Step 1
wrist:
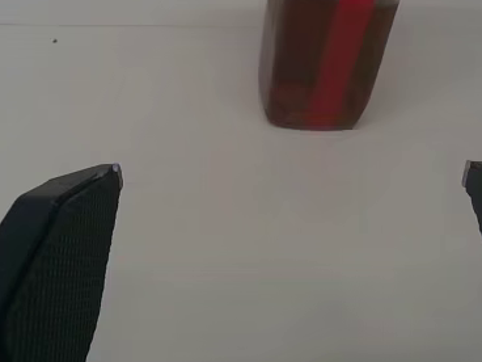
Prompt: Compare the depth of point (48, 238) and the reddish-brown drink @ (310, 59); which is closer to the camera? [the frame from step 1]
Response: point (48, 238)

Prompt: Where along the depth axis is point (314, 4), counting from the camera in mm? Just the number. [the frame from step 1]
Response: 173

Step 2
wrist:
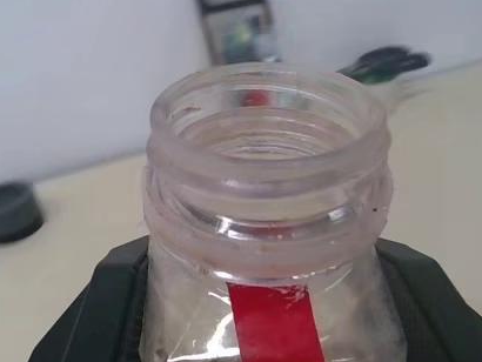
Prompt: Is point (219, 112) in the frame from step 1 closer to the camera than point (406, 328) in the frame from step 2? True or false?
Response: False

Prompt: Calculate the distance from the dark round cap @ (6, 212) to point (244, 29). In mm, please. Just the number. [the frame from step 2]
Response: 325

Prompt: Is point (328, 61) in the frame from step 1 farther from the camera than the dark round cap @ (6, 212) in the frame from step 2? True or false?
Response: False

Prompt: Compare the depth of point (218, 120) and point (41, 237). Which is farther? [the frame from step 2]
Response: point (41, 237)

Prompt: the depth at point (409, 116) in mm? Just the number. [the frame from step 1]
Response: 228

